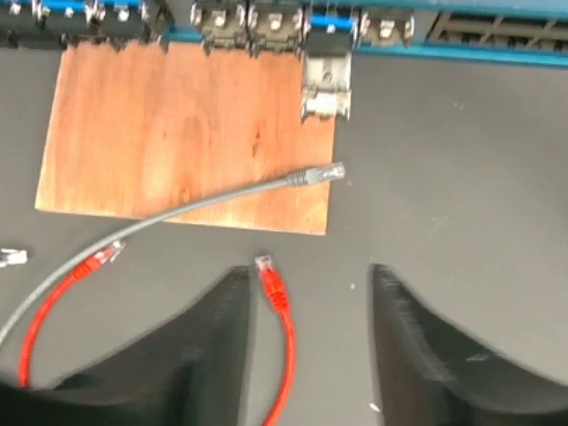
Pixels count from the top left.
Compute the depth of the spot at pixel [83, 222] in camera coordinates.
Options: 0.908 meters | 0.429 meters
0.429 meters
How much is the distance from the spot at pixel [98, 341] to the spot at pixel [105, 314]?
0.020 meters
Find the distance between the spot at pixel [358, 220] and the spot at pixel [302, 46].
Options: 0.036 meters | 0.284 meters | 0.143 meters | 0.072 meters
0.284 meters
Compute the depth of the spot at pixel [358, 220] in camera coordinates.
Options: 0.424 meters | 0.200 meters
0.424 meters
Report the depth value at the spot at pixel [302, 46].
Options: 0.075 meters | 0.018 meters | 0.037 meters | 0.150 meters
0.150 meters
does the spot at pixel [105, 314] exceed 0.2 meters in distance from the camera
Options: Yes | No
Yes
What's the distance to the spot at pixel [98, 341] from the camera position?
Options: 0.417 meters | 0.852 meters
0.417 meters
